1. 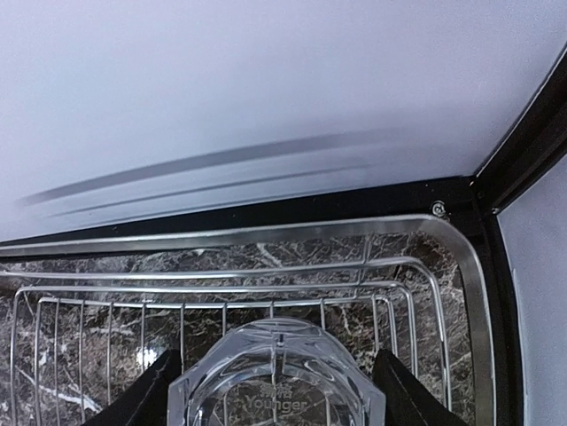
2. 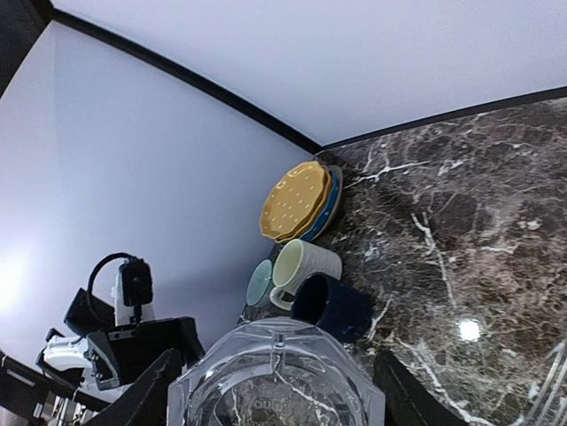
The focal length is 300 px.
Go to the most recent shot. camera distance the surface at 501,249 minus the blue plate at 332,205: -31.4 cm
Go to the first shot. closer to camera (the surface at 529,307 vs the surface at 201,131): the surface at 201,131
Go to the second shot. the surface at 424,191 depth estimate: 41.1 cm
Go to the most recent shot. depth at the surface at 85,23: 64.7 cm
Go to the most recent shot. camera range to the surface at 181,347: 32.4 cm
